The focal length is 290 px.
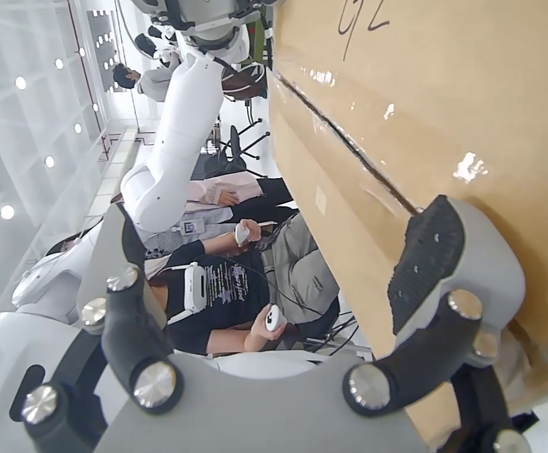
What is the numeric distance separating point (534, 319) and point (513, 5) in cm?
8.5

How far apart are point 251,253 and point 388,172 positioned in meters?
1.020

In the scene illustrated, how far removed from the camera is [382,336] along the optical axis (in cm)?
17.5

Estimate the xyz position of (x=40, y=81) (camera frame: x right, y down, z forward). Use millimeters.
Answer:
(-4131, -2515, 4497)

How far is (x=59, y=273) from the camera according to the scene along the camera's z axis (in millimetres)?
529

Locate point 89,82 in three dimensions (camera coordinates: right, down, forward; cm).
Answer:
(-404.1, -309.2, 566.7)

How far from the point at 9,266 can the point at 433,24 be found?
5.660 meters

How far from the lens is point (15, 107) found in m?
4.067

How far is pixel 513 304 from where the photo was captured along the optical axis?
2.79 inches

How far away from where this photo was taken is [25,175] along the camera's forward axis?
4.271 metres

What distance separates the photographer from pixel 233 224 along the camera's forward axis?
1318 mm

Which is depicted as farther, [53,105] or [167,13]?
[53,105]

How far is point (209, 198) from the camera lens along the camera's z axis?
52.50 inches

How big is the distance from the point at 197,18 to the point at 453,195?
0.286m

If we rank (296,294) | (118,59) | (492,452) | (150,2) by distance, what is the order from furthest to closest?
(118,59), (296,294), (150,2), (492,452)

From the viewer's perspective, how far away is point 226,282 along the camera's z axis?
1.018 metres

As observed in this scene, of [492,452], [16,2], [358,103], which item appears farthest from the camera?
[16,2]

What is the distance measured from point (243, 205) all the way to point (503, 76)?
4.323 ft

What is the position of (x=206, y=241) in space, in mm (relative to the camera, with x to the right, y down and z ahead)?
(-290, 60, 1182)

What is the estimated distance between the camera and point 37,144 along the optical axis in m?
4.510

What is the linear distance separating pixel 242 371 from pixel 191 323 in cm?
54.1

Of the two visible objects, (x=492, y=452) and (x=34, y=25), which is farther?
(x=34, y=25)

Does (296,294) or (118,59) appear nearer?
(296,294)
